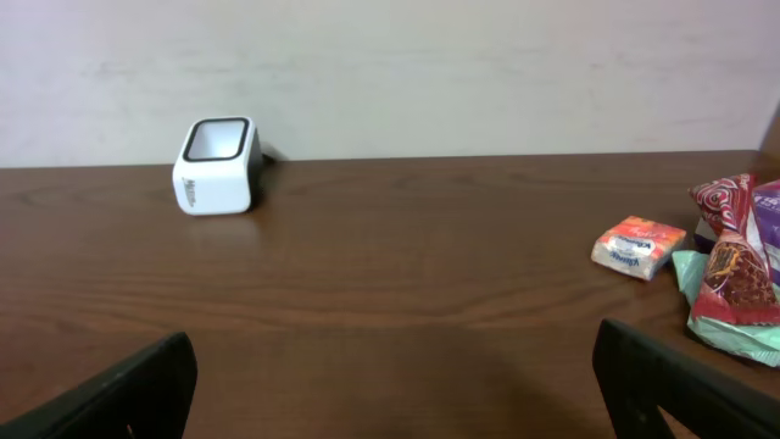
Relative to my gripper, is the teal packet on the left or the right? Right
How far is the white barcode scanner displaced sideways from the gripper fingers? 19.7 cm to the left
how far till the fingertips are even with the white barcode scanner 36.5 cm
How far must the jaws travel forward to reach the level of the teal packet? 13.9 cm
